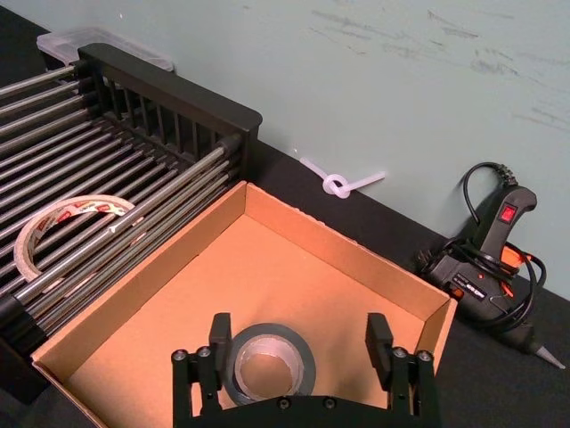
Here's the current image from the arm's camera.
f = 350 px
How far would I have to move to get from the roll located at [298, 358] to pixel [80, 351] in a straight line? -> 14.0 cm
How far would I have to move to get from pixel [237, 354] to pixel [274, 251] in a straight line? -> 11.1 cm
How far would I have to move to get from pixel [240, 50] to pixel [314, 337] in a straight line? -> 30.1 cm
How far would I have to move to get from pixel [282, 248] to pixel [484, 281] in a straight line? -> 16.8 cm
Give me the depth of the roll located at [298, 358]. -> 22.9 cm
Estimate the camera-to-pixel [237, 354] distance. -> 22.4 cm
